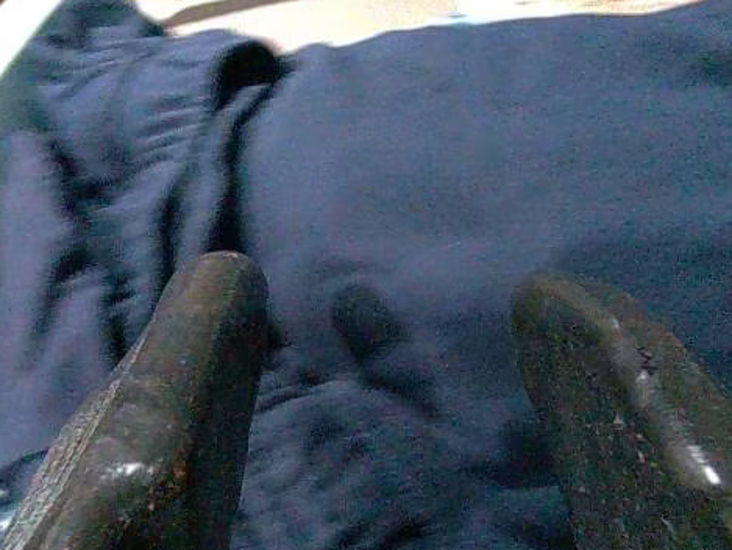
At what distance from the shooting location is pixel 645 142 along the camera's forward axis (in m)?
0.125

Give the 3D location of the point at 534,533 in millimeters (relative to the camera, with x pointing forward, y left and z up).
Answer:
(121, -32, -49)

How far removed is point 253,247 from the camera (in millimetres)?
159

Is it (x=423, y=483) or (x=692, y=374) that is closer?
(x=692, y=374)

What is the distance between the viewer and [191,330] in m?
0.073

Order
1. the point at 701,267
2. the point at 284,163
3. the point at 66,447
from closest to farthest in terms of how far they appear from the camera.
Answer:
the point at 66,447, the point at 701,267, the point at 284,163

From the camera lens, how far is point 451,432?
0.127 meters

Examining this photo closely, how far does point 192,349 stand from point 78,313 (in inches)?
3.95

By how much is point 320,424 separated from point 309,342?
0.064 ft

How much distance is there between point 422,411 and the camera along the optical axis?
0.131m

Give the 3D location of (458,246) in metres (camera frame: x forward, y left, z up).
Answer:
(0.133, -0.019, 0.006)

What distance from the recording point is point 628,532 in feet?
0.233

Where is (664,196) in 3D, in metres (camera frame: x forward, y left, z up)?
(0.119, -0.056, 0.015)

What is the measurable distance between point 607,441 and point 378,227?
0.260ft

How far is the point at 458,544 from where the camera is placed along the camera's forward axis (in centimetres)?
12.3

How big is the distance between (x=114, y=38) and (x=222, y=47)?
60 millimetres

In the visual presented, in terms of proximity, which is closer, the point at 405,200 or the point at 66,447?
the point at 66,447

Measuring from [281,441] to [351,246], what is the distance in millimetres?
45

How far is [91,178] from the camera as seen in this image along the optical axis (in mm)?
187

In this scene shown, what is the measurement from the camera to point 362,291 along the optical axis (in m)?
0.139

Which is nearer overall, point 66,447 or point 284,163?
point 66,447

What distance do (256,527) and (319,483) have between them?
1.5 centimetres

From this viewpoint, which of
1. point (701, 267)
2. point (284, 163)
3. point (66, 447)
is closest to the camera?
point (66, 447)
